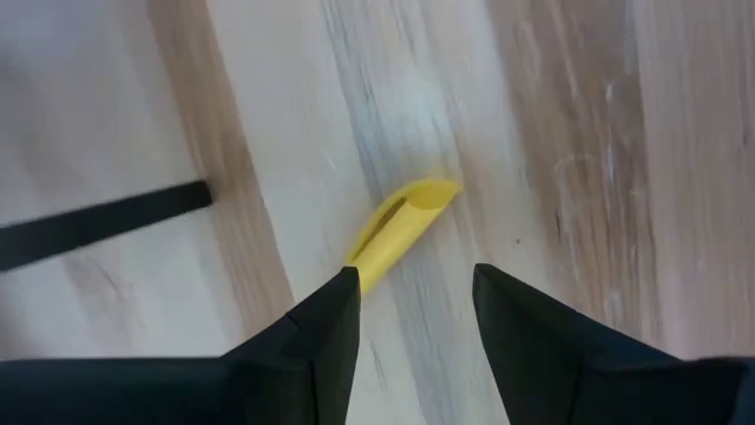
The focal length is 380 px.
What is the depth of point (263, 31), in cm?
14.1
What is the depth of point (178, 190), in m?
0.148
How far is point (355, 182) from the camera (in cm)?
14.5
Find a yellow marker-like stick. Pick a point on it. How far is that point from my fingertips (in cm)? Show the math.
Where the fingertips would meet: at (416, 283), depth ≈ 11.0 cm
Yellow marker-like stick: at (399, 222), depth ≈ 13.5 cm
Forward = object depth - fingertip depth = 13.5 - 11.0 = 2.5 cm
Right of the fingertips ≈ -0.4 cm
Down from the fingertips ≈ -1.7 cm
Total distance = sqrt(forward^2 + right^2 + down^2) = sqrt(2.5^2 + (-0.4)^2 + (-1.7)^2) = 3.0 cm
